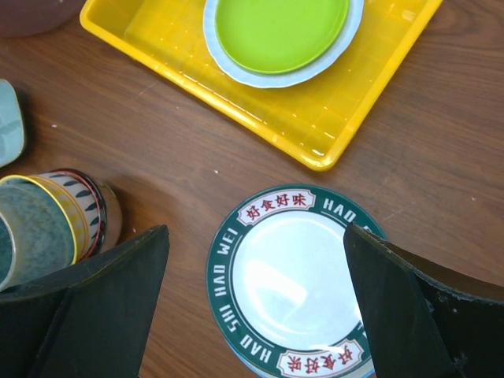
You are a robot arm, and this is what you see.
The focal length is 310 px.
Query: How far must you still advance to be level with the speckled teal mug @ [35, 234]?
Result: 2.8 in
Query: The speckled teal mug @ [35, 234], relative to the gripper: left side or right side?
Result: left
